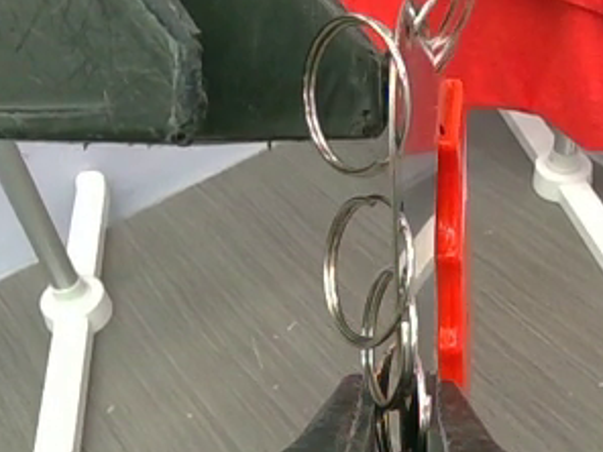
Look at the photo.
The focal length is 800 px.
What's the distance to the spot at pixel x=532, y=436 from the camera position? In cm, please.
58.5
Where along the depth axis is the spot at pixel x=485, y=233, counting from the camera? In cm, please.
76.1
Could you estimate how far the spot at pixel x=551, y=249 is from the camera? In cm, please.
73.0
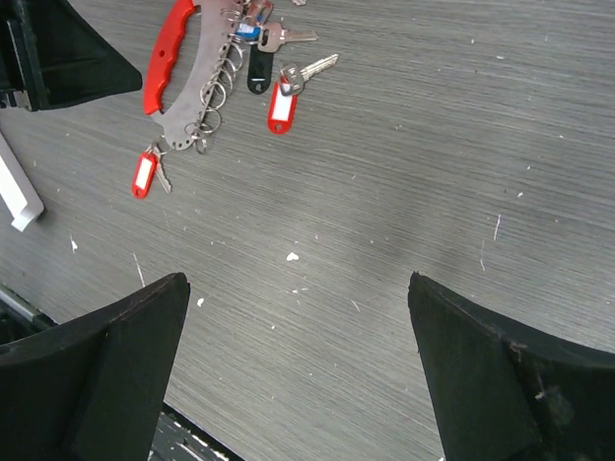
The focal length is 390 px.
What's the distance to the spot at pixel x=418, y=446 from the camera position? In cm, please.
27.8
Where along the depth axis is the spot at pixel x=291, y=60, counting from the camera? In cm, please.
31.7
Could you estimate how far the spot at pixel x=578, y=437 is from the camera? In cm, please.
6.2
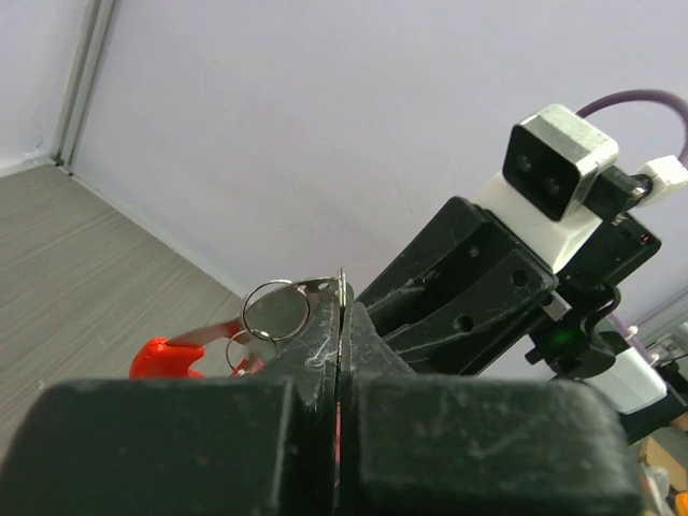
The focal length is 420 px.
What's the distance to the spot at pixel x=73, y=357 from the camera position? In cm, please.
54.2
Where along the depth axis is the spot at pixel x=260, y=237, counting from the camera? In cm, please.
79.5
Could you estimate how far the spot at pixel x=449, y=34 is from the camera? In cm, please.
58.0
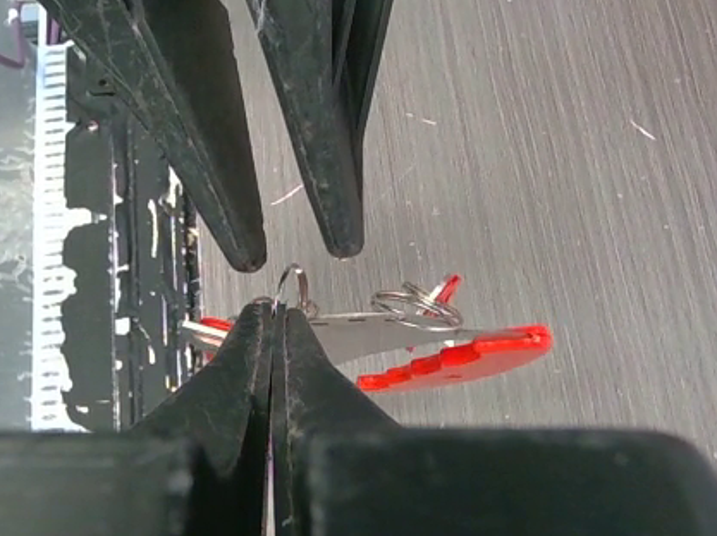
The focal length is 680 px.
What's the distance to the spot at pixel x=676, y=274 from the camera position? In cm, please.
55.1
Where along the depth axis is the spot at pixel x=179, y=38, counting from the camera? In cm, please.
13.7
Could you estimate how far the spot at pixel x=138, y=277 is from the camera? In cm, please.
53.4
